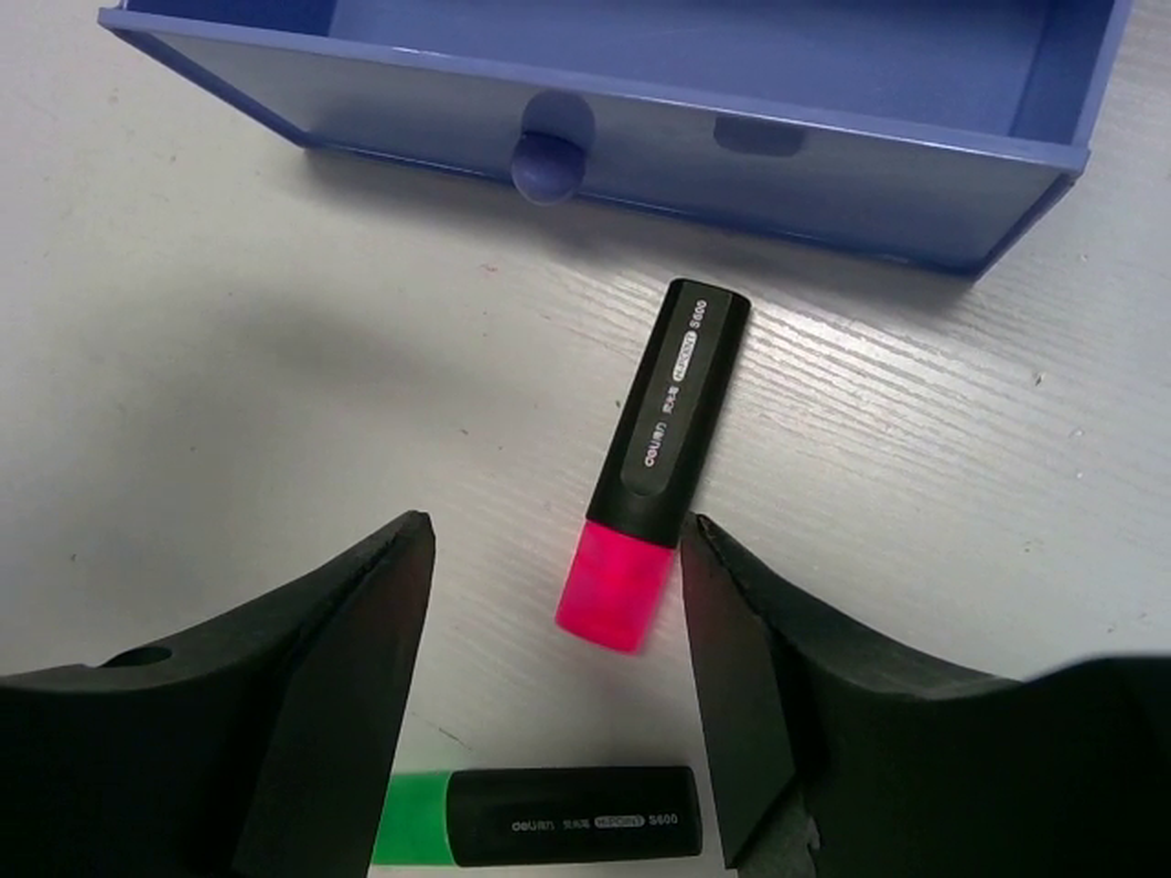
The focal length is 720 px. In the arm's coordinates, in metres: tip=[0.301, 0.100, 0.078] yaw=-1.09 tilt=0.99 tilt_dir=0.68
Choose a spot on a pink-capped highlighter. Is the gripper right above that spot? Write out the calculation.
Pink-capped highlighter: pixel (652, 467)
Spot straight below the gripper: (617, 522)
Error right in the image ~ 0.009 m
Error up in the image ~ 0.015 m
Image right, in the arm's axes = (cos(yaw), sin(yaw)) = (cos(-1.09), sin(-1.09)) = (0.462, -0.887)
Image up, in the arm's axes = (-sin(yaw), cos(yaw)) = (0.887, 0.462)
Move = error right * image right + error up * image up = 0.009 * (0.462, -0.887) + 0.015 * (0.887, 0.462) = (0.017, -0.001) m
Target = tip + move = (0.301, 0.100) + (0.017, -0.001) = (0.318, 0.099) m
Distance to move = sqrt(0.017**2 + (-0.001)**2) = 0.017 m
Lined up (within 0.02 m)? 0.017 < 0.02, so yes
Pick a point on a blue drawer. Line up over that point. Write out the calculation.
Blue drawer: pixel (891, 128)
Spot straight below the gripper: (617, 522)
Error right in the image ~ 0.065 m
Error up in the image ~ 0.071 m
Image right, in the arm's axes = (cos(yaw), sin(yaw)) = (cos(-1.09), sin(-1.09)) = (0.462, -0.887)
Image up, in the arm's axes = (-sin(yaw), cos(yaw)) = (0.887, 0.462)
Move = error right * image right + error up * image up = 0.065 * (0.462, -0.887) + 0.071 * (0.887, 0.462) = (0.093, -0.025) m
Target = tip + move = (0.301, 0.100) + (0.093, -0.025) = (0.394, 0.075) m
Distance to move = sqrt(0.093**2 + (-0.025)**2) = 0.096 m
Lined up before the move (within 0.02 m)? 0.096 >= 0.02, so no
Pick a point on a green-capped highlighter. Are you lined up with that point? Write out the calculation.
Green-capped highlighter: pixel (526, 814)
Spot straight below the gripper: (617, 522)
Error right in the image ~ -0.028 m
Error up in the image ~ -0.084 m
Image right, in the arm's axes = (cos(yaw), sin(yaw)) = (cos(-1.09), sin(-1.09)) = (0.462, -0.887)
Image up, in the arm's axes = (-sin(yaw), cos(yaw)) = (0.887, 0.462)
Move = error right * image right + error up * image up = -0.028 * (0.462, -0.887) + (-0.084) * (0.887, 0.462) = (-0.087, -0.014) m
Target = tip + move = (0.301, 0.100) + (-0.087, -0.014) = (0.214, 0.086) m
Distance to move = sqrt((-0.087)**2 + (-0.014)**2) = 0.088 m
Lined up (within 0.02 m)? 0.088 >= 0.02, so no
